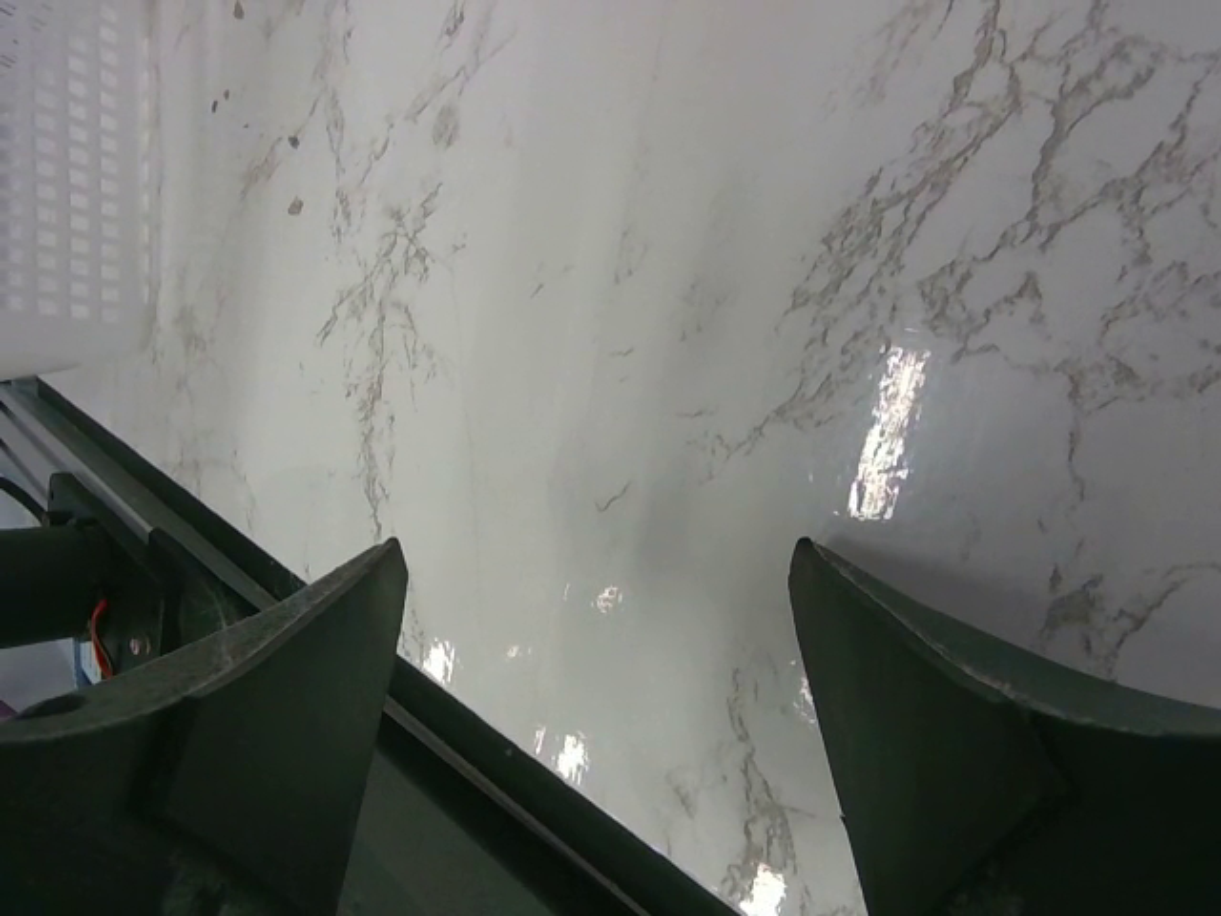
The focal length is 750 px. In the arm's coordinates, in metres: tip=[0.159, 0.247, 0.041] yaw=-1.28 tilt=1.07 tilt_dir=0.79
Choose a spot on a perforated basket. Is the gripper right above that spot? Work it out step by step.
Perforated basket: pixel (73, 56)
Where the gripper would land: (685, 551)
Error right in the picture ≈ -0.312 m
Error up in the picture ≈ 0.216 m
Picture right, in the arm's axes = (cos(yaw), sin(yaw)) = (cos(-1.28), sin(-1.28)) = (0.287, -0.958)
Picture up, in the arm's axes = (-sin(yaw), cos(yaw)) = (0.958, 0.287)
Move = error right × picture right + error up × picture up = -0.312 × (0.287, -0.958) + 0.216 × (0.958, 0.287) = (0.117, 0.361) m
Target = tip + move = (0.159, 0.247) + (0.117, 0.361) = (0.276, 0.608) m
Distance to move = √(0.117² + 0.361²) = 0.379 m
Lined up (within 0.02 m)? 0.379 ≥ 0.02, so no
